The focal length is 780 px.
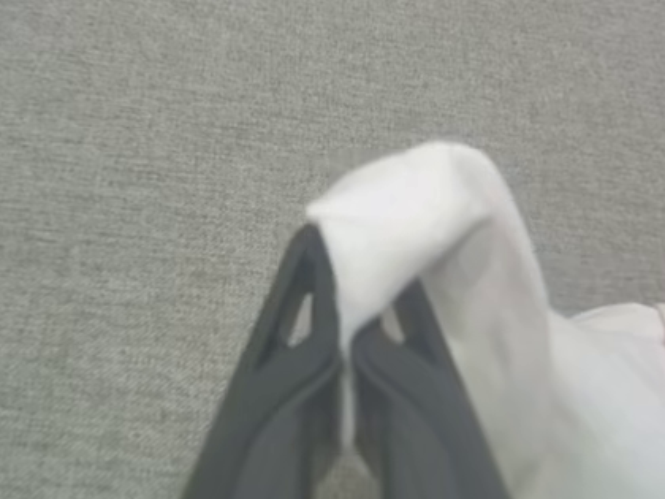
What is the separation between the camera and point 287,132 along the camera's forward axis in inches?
8.50

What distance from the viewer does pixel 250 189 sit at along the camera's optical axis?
20.4 cm

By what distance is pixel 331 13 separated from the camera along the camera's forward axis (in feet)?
0.808

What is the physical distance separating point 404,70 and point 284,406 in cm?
18.2

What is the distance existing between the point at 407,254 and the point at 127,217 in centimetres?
12.8

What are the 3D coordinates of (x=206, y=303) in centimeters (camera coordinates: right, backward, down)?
(-3.0, -18.6, 1.2)

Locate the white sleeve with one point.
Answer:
(445,227)

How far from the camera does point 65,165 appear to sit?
0.199m

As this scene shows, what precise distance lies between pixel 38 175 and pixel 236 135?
51 mm

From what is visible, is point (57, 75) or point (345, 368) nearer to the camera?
point (345, 368)

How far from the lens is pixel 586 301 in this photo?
0.203m

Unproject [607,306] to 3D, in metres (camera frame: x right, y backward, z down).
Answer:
(0.068, -0.192, 0.014)

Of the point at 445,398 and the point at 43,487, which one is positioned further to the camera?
the point at 43,487

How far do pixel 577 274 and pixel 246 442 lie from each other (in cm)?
15.7

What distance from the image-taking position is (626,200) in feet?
0.732

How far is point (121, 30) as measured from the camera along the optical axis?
0.228m

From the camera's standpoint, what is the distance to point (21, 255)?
185 mm
